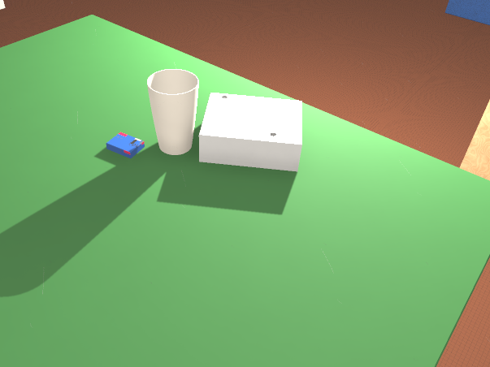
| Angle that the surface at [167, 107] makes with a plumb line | 5° |
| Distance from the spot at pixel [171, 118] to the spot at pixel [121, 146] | 0.124 m |
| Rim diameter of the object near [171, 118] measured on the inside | 0.088 m |
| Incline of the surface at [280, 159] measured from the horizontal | 90° |
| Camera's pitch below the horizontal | 41° |
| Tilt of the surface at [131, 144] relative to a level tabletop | 1° |
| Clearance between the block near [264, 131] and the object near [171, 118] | 0.014 m |
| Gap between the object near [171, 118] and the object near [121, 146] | 0.026 m |
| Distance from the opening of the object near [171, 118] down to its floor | 0.139 m |
